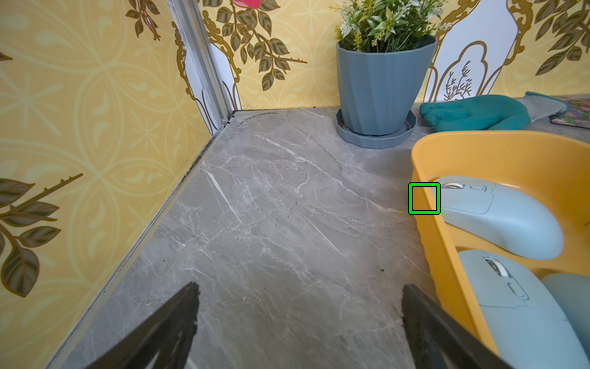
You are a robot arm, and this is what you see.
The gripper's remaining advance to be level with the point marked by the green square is 94 mm.
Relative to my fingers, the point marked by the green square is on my right.
